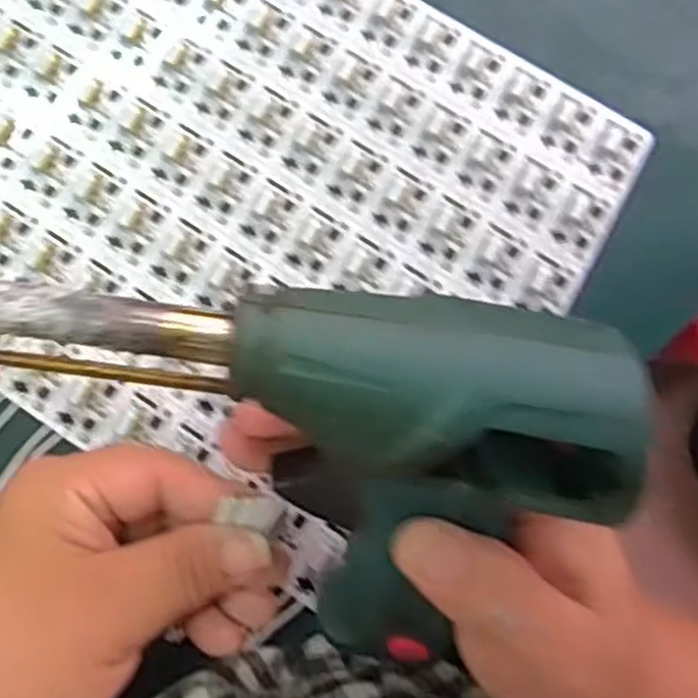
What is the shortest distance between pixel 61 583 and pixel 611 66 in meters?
0.31

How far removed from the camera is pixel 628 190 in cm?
35.8

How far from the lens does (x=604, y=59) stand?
1.172 feet

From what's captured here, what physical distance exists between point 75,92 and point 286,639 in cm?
23.1

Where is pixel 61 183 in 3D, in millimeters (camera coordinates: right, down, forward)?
(-120, -68, 293)

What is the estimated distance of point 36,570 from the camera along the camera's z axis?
220mm

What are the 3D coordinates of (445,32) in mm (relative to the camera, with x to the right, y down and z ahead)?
(43, -143, 334)

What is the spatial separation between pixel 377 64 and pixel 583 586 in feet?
0.68

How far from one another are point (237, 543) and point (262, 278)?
0.11 metres

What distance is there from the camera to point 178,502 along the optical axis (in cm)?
24.5

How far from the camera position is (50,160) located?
0.29 m

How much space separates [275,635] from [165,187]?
17.6cm

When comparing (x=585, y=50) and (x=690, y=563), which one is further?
(x=690, y=563)

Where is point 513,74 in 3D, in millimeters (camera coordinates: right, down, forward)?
(71, -124, 344)

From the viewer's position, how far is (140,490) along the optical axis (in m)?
0.24

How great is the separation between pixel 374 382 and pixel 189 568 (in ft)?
0.34

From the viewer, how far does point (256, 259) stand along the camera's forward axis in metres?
0.32

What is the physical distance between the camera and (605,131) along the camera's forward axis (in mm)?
352

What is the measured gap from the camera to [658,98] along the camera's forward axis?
0.36 metres

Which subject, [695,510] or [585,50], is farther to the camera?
[695,510]
